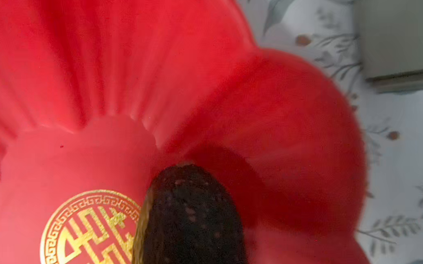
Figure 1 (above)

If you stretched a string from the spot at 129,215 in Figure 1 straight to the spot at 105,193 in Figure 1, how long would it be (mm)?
17 mm
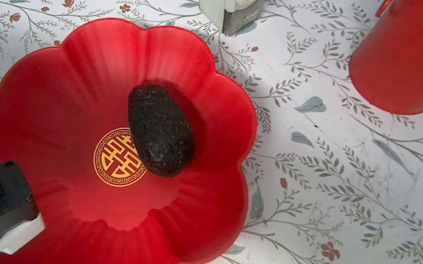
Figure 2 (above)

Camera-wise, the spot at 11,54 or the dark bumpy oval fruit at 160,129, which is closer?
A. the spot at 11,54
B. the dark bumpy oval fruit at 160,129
B. the dark bumpy oval fruit at 160,129
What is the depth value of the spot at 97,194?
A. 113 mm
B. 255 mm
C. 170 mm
B. 255 mm
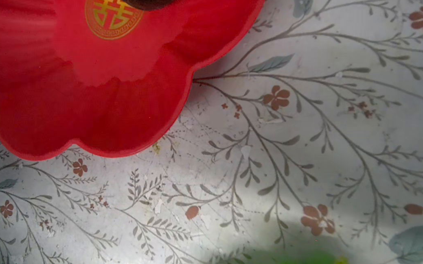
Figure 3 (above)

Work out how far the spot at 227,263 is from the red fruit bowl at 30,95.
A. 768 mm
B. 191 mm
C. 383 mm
B. 191 mm
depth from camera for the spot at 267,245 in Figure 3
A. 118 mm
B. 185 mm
B. 185 mm
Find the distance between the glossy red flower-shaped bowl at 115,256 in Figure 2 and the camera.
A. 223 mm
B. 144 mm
A. 223 mm
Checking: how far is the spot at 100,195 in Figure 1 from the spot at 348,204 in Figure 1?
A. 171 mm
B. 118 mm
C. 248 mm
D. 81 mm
B. 118 mm
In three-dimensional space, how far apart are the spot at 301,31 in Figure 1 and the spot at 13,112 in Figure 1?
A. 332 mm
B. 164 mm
B. 164 mm
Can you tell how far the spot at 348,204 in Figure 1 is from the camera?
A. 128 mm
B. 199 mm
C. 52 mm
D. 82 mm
A. 128 mm
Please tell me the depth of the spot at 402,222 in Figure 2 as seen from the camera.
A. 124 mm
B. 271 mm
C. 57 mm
B. 271 mm
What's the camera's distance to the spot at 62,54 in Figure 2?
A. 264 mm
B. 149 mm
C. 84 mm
A. 264 mm
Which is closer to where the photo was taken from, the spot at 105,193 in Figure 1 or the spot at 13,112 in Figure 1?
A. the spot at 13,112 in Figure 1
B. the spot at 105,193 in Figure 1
A. the spot at 13,112 in Figure 1
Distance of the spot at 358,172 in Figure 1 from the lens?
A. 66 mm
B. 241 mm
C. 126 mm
C. 126 mm
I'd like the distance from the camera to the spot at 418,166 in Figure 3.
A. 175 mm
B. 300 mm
A. 175 mm
